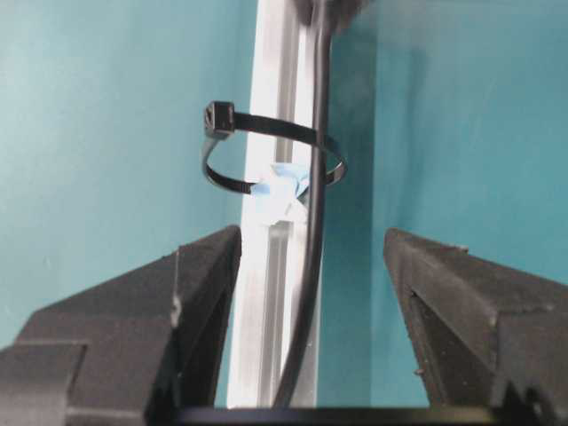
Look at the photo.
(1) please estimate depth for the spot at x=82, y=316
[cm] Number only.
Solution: 8.2
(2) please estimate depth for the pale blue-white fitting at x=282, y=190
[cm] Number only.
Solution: 19.7
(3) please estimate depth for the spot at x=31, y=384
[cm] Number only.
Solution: 6.7
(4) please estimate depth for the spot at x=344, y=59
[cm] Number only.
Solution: 25.3
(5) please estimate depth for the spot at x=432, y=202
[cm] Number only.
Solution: 23.4
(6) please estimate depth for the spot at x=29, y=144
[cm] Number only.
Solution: 24.4
